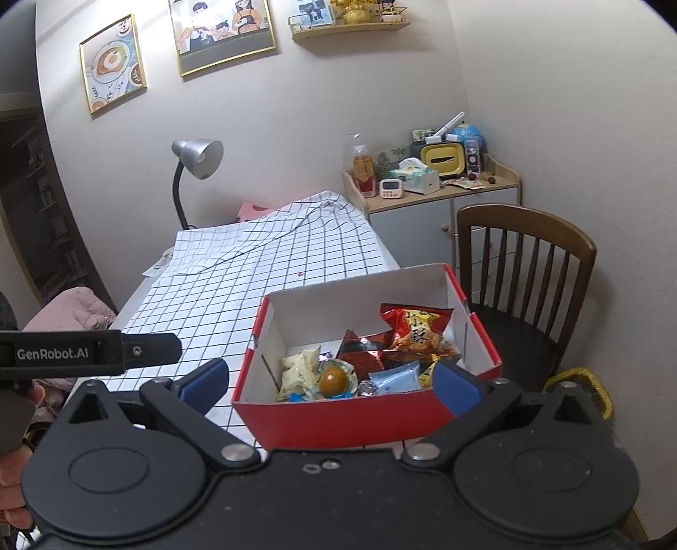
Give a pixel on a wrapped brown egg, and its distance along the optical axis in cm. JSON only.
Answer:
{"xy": [333, 380], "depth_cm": 39.9}

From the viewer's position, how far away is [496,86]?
2.831 ft

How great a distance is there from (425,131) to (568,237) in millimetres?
749

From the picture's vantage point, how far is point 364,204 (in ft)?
3.063

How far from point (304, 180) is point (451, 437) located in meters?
1.242

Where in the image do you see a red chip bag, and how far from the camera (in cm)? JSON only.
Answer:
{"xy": [419, 334], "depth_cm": 37.4}

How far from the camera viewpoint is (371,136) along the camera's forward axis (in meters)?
1.145

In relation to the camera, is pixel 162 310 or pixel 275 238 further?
pixel 275 238

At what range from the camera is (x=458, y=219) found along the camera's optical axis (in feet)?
2.911

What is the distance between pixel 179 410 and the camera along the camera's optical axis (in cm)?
6.9

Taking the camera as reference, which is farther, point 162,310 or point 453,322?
point 162,310

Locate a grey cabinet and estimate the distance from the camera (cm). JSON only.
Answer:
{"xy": [427, 229], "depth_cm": 100.3}

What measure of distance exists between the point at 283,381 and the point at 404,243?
2.355 feet

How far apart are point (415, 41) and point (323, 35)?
37.4 cm

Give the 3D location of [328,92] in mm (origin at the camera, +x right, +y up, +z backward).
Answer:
(-18, 754, -1042)

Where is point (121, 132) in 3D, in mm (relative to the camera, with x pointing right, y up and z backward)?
(-878, 649, -970)

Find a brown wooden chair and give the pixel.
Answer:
[529, 262]

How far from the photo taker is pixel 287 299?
0.475m

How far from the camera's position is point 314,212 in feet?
3.331

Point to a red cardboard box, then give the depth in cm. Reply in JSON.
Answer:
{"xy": [339, 419], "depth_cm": 30.0}

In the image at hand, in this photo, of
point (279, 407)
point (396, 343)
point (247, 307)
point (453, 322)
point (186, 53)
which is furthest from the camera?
point (186, 53)

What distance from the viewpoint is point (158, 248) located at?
124.5 cm
